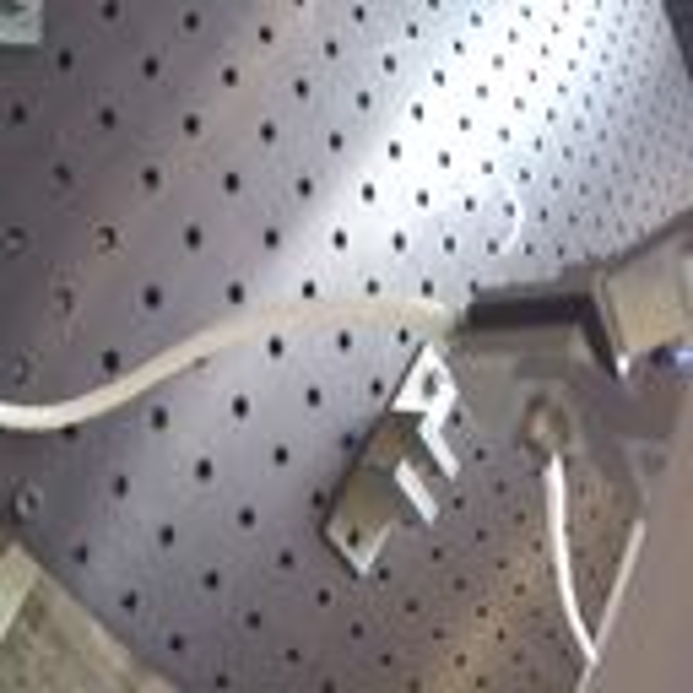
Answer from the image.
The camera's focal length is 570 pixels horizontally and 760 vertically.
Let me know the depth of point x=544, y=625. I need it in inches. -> 13.8
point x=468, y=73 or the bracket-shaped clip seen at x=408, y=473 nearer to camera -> bracket-shaped clip seen at x=408, y=473
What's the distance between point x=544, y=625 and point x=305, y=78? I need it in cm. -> 29.4
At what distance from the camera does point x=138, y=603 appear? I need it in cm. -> 20.4
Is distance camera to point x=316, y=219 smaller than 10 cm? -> No.
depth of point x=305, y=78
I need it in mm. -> 248
